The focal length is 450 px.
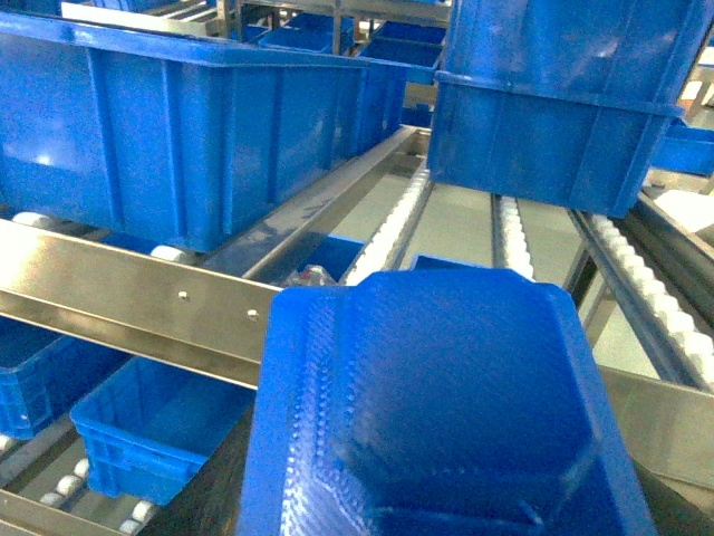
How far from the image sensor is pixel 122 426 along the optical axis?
30.58 inches

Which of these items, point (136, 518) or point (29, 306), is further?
point (136, 518)

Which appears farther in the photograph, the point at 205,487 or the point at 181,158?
the point at 181,158

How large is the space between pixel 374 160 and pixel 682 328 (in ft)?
1.651

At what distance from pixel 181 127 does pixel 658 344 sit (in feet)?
1.523

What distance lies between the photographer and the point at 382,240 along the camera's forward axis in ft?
1.638

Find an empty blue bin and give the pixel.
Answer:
(157, 429)

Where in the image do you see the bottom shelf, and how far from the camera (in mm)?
(67, 491), 727 mm

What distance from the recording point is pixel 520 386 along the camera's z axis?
2.61 inches

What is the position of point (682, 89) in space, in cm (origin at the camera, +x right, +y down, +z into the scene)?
(42.8, -25.7, 61.0)

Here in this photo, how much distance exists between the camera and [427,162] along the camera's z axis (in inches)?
29.27

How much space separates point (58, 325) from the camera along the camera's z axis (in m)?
0.394

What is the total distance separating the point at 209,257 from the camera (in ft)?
1.230

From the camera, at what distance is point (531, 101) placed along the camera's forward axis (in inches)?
26.07

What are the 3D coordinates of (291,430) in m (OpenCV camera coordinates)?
(-0.011, 0.023, 0.067)

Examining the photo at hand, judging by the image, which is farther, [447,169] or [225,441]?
[447,169]

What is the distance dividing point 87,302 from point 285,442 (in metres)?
0.383

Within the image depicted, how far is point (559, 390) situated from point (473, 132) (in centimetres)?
69.9

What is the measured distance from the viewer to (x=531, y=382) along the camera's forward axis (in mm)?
66
